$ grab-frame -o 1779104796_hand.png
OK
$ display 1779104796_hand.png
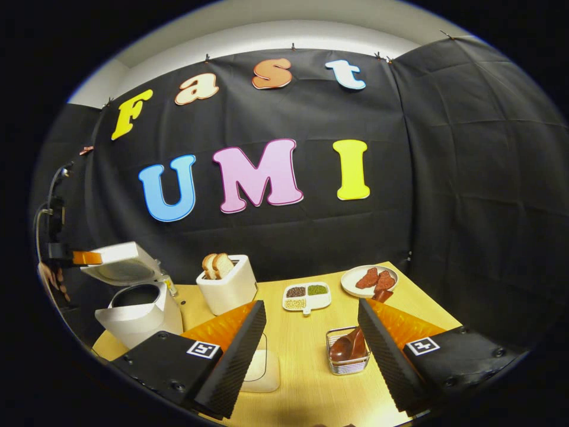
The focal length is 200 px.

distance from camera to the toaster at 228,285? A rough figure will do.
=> 49 cm
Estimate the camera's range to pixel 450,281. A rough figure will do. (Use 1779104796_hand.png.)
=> 58 cm
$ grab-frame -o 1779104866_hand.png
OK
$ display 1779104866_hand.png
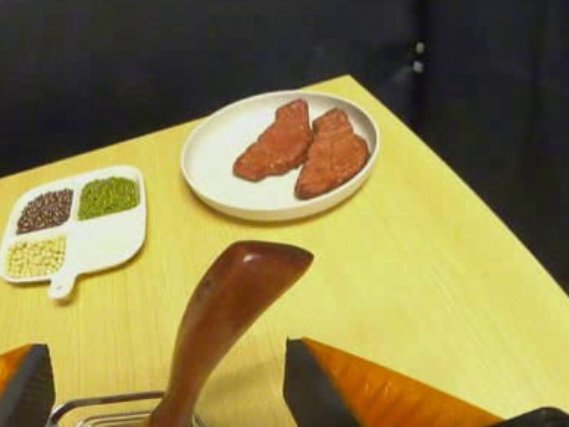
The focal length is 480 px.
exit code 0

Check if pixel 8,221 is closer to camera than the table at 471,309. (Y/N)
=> N
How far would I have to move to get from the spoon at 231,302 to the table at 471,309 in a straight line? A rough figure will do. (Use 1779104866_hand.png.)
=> 25 cm
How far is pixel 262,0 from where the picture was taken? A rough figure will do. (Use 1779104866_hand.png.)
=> 65 cm
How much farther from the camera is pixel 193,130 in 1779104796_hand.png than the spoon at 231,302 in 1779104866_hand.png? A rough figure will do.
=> 58 cm
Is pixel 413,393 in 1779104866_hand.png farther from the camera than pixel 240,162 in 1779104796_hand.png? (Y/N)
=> N
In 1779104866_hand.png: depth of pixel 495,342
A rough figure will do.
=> 30 cm
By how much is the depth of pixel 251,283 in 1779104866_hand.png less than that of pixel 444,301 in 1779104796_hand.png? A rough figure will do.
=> 46 cm
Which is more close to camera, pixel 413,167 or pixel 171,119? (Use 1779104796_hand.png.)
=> pixel 171,119
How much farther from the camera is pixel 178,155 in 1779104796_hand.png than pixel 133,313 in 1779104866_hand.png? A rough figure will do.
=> 36 cm
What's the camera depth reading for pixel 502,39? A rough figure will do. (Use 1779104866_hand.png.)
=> 66 cm
